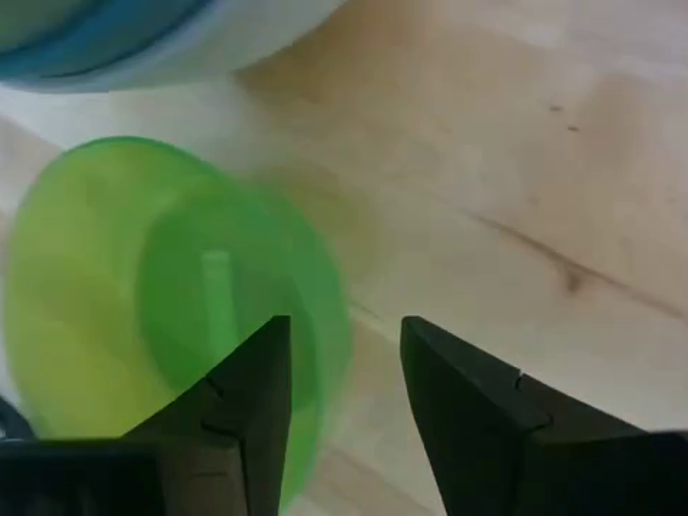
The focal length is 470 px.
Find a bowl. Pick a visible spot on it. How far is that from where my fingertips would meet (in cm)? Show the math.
Where the fingertips would meet: pixel (357, 336), depth ≈ 10.9 cm
Bowl: pixel (166, 300), depth ≈ 18.1 cm
Forward = object depth - fingertip depth = 18.1 - 10.9 = 7.2 cm
Right of the fingertips ≈ -6.6 cm
Down from the fingertips ≈ -0.2 cm
Total distance = sqrt(forward^2 + right^2 + down^2) = sqrt(7.2^2 + (-6.6)^2 + (-0.2)^2) = 9.8 cm
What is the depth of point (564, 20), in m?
0.113
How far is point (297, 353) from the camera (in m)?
0.155
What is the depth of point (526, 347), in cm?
12.8
